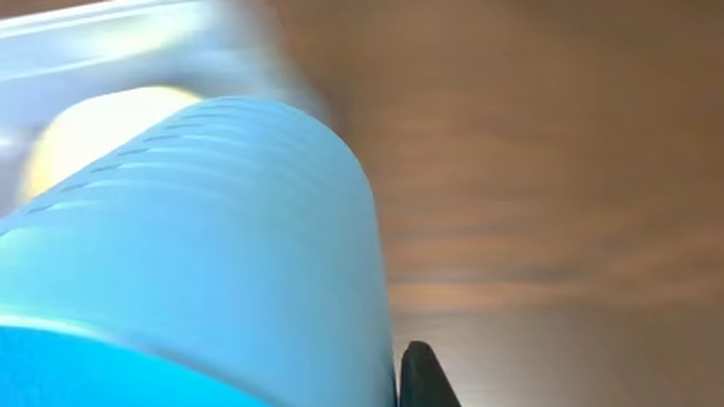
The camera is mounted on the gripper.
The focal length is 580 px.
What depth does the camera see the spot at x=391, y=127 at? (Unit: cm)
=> Roughly 35.4 centimeters from the viewpoint.
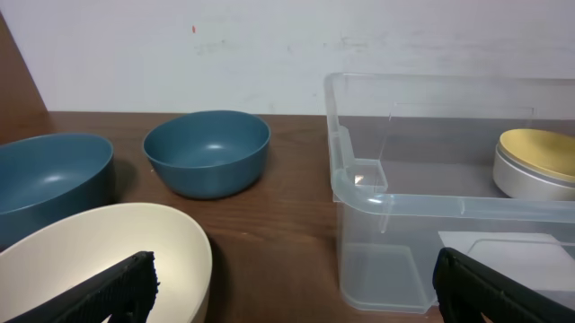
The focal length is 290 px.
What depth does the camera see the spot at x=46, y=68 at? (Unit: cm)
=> Roughly 58.6 centimeters from the viewpoint.
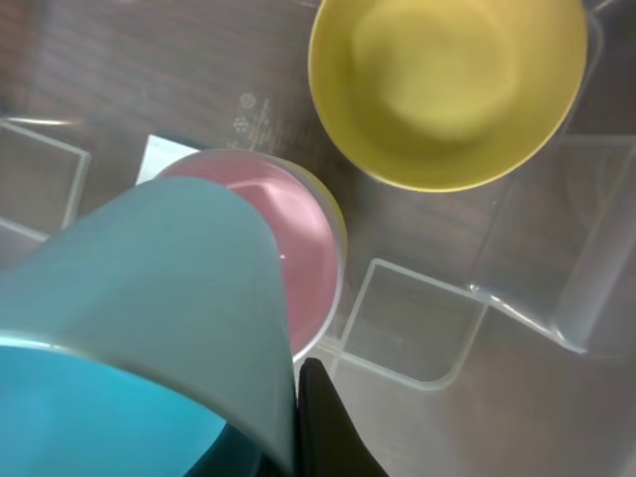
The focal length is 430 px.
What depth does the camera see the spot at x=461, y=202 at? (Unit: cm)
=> Roughly 27.2 centimeters from the viewpoint.
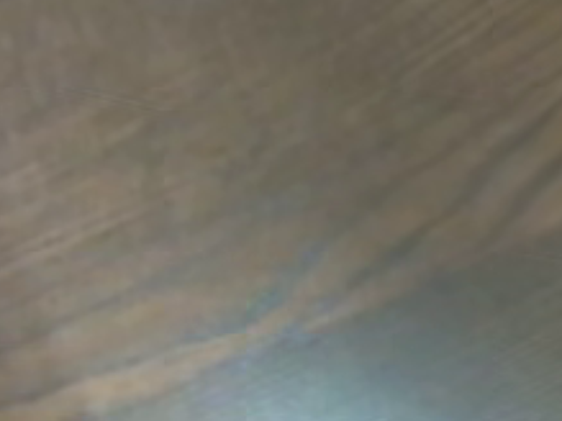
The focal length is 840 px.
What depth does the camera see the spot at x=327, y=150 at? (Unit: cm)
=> Roughly 38.9 centimeters from the viewpoint.
